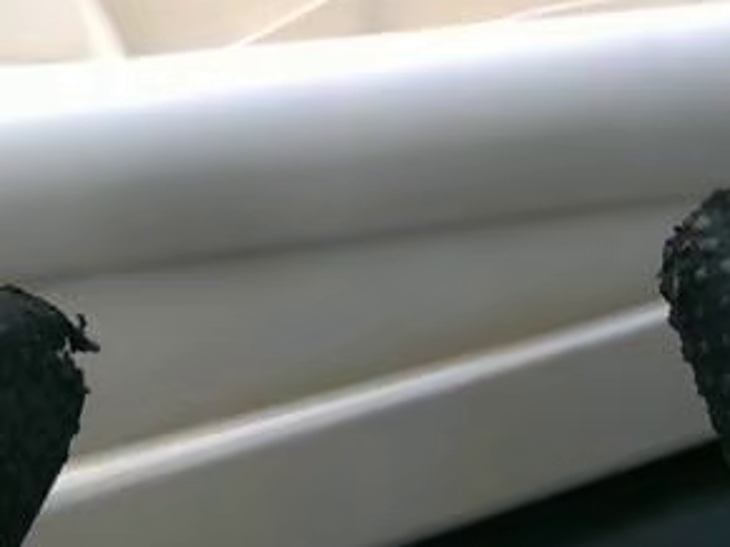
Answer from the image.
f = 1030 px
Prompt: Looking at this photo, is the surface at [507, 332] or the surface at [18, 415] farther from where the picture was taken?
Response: The surface at [507, 332] is deeper.

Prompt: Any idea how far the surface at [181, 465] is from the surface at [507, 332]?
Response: Roughly 5.0cm in a straight line.

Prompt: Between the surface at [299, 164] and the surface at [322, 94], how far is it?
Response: roughly 1.0cm

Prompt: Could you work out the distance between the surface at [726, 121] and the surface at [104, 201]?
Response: It's about 8.8cm.

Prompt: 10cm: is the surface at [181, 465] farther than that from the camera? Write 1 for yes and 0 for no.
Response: 1

